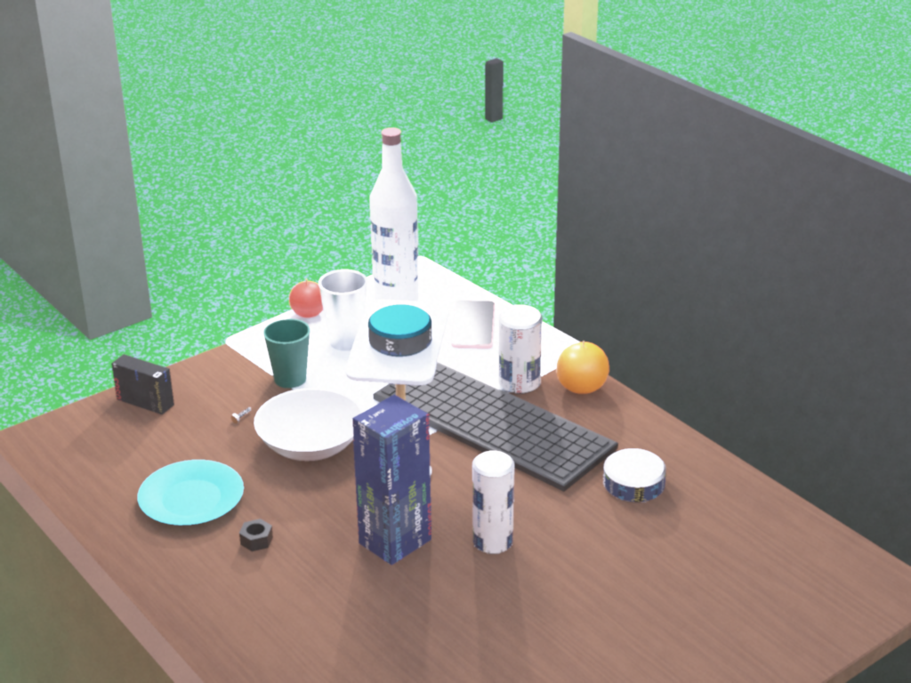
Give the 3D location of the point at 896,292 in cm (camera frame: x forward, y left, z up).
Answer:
(223.0, -64.4, 7.2)

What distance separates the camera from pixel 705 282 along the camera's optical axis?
2.557 metres

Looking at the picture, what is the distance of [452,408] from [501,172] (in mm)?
2714

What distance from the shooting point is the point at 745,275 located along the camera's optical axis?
247.2cm

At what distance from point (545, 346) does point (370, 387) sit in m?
0.296

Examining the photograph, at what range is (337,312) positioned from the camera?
2374mm

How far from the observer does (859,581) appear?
76.81 inches

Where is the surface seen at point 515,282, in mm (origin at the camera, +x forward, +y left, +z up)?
(4299, -169, 167)

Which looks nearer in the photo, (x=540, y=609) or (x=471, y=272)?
(x=540, y=609)

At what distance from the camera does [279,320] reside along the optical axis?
2331mm

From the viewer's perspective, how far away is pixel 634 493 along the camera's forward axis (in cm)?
207.6

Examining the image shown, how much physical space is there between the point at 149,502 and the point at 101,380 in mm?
1881

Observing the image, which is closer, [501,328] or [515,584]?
[515,584]

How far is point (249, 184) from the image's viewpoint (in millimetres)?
4834

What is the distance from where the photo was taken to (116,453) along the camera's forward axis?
2196mm

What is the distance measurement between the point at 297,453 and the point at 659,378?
85.7cm

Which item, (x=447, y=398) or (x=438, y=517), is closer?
(x=438, y=517)

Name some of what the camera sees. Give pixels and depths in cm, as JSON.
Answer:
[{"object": "nut", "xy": [255, 534], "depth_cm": 203.7}, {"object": "cup", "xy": [343, 306], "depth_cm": 236.5}]
